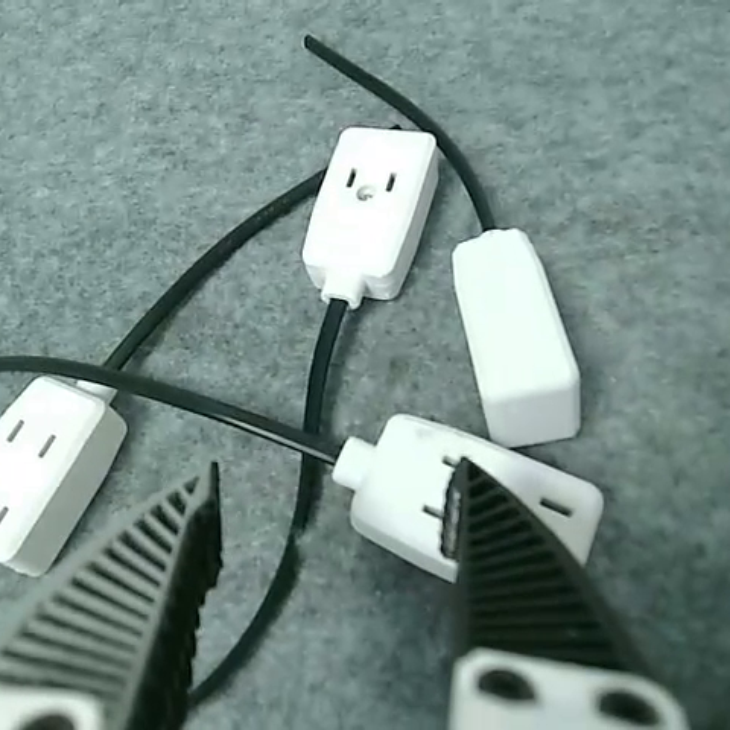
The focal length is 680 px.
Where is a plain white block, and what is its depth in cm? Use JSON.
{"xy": [514, 333], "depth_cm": 15.7}
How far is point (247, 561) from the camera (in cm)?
17.7
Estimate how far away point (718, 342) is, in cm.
17.7
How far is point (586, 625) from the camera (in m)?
0.08
